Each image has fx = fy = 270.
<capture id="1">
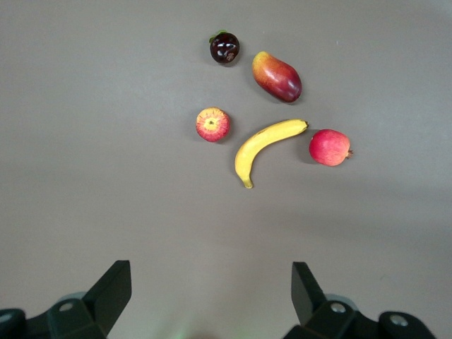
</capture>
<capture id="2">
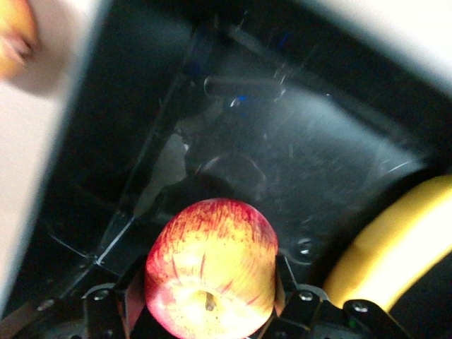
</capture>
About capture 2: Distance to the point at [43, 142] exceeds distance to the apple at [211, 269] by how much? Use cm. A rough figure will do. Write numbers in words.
nine centimetres

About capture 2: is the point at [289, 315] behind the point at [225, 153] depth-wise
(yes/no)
no

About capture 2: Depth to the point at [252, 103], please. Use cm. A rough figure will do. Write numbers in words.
nineteen centimetres

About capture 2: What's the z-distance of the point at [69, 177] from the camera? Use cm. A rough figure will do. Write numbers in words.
thirteen centimetres

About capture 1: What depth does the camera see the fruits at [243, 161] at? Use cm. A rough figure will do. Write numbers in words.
fifty-nine centimetres

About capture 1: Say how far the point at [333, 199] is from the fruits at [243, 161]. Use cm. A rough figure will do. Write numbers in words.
twenty-two centimetres

